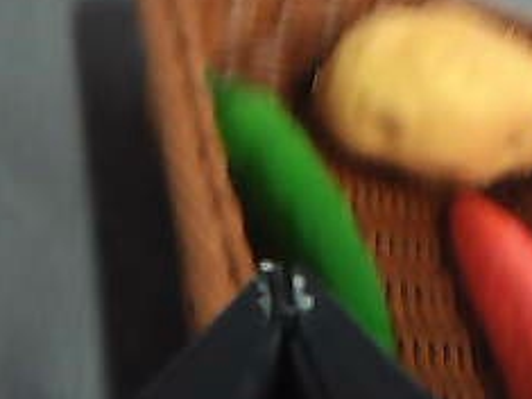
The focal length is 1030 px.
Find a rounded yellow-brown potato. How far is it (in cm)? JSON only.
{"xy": [438, 96], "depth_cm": 34.6}
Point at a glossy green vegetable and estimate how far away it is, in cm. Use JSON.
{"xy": [302, 207], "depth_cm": 29.4}
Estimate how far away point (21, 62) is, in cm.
35.4
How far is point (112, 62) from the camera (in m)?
0.38
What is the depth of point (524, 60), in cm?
37.2
